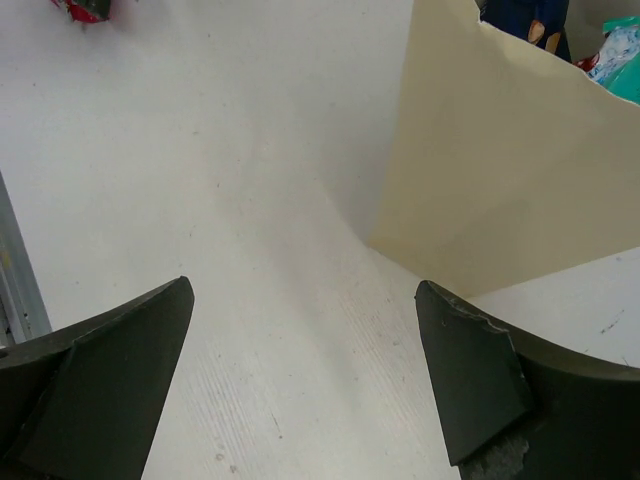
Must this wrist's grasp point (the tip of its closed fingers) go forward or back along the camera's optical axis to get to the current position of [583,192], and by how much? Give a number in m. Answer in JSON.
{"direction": "forward", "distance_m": 0.024}

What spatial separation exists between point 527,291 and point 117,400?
0.372 meters

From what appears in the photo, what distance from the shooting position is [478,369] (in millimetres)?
94

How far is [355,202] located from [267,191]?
9.1cm

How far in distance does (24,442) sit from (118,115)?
1.441 ft

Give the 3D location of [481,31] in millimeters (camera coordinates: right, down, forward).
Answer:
(58, -77, 139)

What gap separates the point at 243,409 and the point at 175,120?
0.307m

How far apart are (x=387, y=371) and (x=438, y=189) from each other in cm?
18.9

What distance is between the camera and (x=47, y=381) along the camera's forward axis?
0.071 meters

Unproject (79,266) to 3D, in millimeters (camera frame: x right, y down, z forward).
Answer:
(-240, 20, 387)

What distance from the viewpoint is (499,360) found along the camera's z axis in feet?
0.272

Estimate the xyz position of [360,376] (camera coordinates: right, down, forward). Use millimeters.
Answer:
(37, 119, 355)

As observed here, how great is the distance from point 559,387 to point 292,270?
0.326 m

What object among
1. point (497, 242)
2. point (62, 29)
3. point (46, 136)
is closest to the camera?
point (497, 242)

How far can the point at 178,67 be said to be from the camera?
443mm

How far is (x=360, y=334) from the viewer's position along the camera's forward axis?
365mm

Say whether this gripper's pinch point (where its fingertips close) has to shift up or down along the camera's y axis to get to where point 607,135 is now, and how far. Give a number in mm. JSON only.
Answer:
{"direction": "up", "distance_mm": 57}

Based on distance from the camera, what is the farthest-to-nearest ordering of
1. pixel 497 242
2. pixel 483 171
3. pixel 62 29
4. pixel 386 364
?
pixel 62 29 → pixel 386 364 → pixel 497 242 → pixel 483 171

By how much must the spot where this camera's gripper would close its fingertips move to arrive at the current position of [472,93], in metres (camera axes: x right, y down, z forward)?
(0.071, -0.081, 0.016)

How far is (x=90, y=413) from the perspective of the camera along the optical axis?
0.084 meters

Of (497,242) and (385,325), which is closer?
(497,242)

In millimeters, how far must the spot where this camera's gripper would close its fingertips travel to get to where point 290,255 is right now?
237

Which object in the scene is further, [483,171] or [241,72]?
[241,72]

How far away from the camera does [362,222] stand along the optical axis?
1.288 ft

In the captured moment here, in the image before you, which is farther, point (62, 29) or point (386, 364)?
point (62, 29)

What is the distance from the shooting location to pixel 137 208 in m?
0.401

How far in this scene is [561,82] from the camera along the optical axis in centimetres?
13.5
